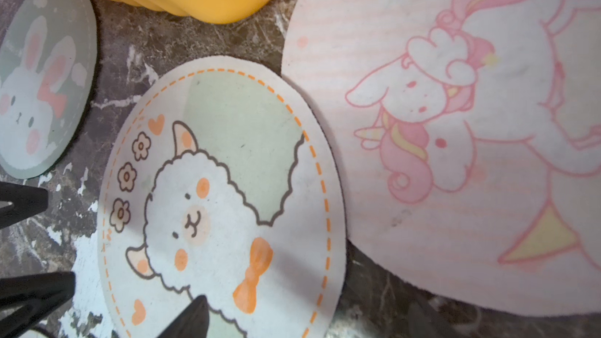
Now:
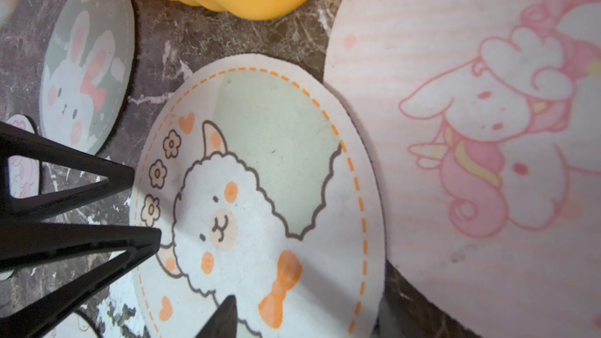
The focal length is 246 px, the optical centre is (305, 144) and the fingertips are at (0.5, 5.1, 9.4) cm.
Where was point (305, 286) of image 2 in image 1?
[276, 269]
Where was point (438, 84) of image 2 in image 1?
[375, 77]
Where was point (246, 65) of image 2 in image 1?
[214, 67]
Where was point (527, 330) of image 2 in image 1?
[451, 276]
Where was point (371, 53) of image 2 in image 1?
[321, 52]
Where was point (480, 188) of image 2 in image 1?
[411, 161]
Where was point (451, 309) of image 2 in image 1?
[393, 267]
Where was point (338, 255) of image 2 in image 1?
[304, 235]
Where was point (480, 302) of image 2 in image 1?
[415, 257]
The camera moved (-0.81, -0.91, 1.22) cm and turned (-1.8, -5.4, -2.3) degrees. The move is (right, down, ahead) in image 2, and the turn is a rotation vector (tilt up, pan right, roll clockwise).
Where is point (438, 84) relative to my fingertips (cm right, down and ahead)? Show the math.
Match in image 1: (375, 77)
Lens distortion: small
With the camera's turn undone = (375, 77) rotated by (1.8, 5.4, 2.3) degrees = (405, 70)
Disparity in x = 405 - 438 = -33 px
Pixels from centre = 405 - 305 = 100 px
Depth = (focal length * move right - pixels from centre * move ahead) / disparity = (246 * (-0.81) - 100 * 1.22) / (-33) = (-199.26 - 122) / (-33) = -321.26 / (-33) = 9.7 cm
Right of the camera ~ 5.3 cm
Down from the camera ~ -2.2 cm
From the fingertips = (right, down, depth) - fingertips = (5.3, -2.2, 9.7) - (0.5, 5.1, 9.4) = (4.8, -7.3, 0.3) cm
If I closed now, would that point be between the fingertips? no
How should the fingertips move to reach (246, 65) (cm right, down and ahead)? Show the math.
Match in image 1: (214, 67)
Lens distortion: small
With the camera's turn undone = (214, 67) rotated by (1.8, 5.4, 2.3) degrees = (242, 58)
Disparity in y = 58 - 65 = -7 px, too small to triangulate
Depth ~ 14.2 cm
Right of the camera ~ -3.4 cm
Down from the camera ~ -4.2 cm
From the fingertips = (right, down, depth) - fingertips = (-3.4, -4.2, 14.2) - (0.5, 5.1, 9.4) = (-3.9, -9.3, 4.8) cm
If I closed now, would that point be between the fingertips? no
